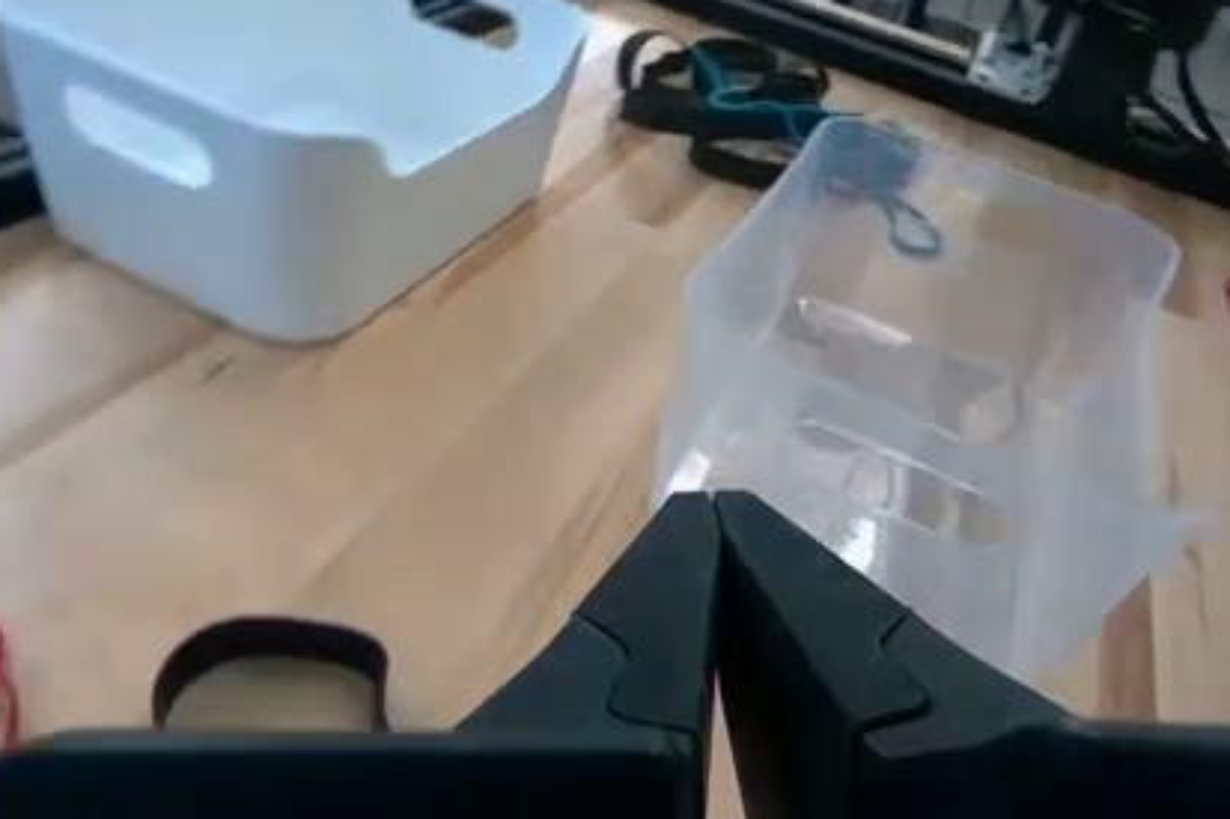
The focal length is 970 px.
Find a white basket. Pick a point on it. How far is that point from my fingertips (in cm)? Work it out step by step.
Where the fingertips would meet: at (721, 541), depth ≈ 11.0 cm
White basket: at (284, 138), depth ≈ 26.7 cm
Forward = object depth - fingertip depth = 26.7 - 11.0 = 15.7 cm
Right of the fingertips ≈ -10.7 cm
Down from the fingertips ≈ -8.4 cm
Total distance = √(forward² + right² + down²) = √(15.7² + (-10.7)² + (-8.4)²) = 20.8 cm
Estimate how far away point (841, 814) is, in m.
0.062
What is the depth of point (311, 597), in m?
0.247
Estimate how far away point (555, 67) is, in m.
0.407
